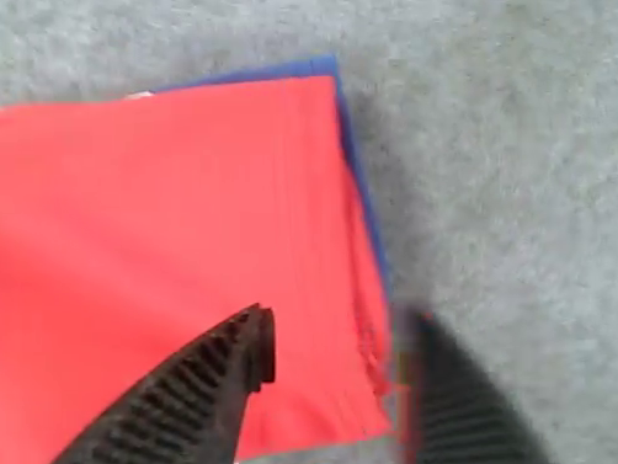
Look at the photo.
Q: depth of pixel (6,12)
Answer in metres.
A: 0.24
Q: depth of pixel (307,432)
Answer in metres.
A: 0.21
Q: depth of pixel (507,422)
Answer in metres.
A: 0.09
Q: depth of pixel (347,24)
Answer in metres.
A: 0.26
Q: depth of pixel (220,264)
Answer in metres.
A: 0.20
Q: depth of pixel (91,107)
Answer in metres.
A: 0.21
